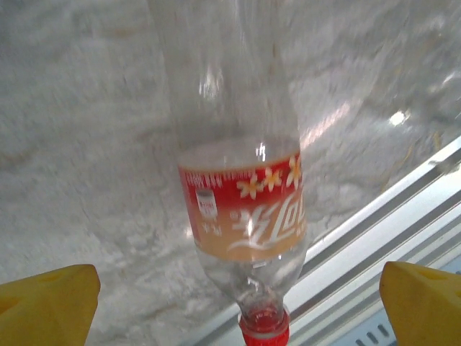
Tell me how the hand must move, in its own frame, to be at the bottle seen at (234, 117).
Left by 2mm / up by 29mm / forward by 99mm.

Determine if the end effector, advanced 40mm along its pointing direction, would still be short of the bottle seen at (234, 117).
Yes.

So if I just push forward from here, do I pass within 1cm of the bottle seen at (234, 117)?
No.

